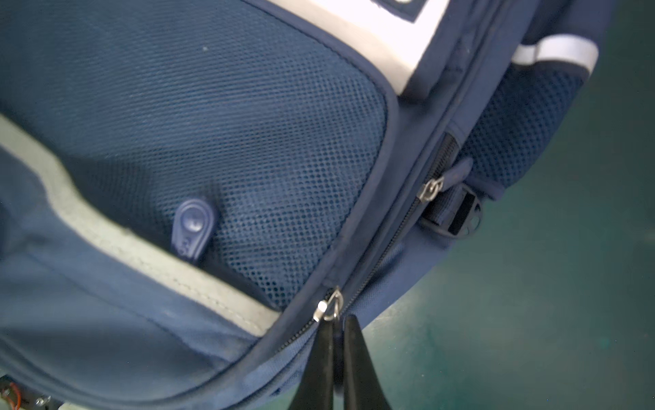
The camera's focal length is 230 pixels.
Distance of the spot at pixel (304, 273) from camera < 40 mm? (Y/N)
N
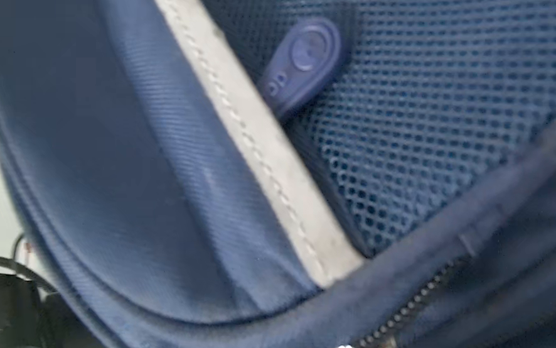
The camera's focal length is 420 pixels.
Distance of the spot at pixel (339, 41) from camera < 60 mm? (Y/N)
N
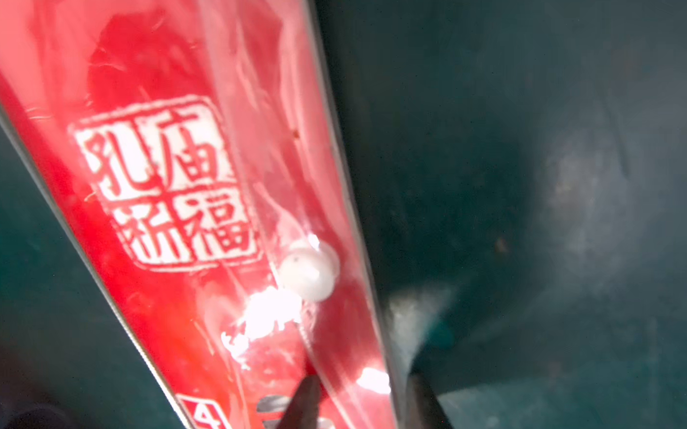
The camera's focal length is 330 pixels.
Distance of the spot at pixel (265, 372) from camera < 60 mm? (Y/N)
N
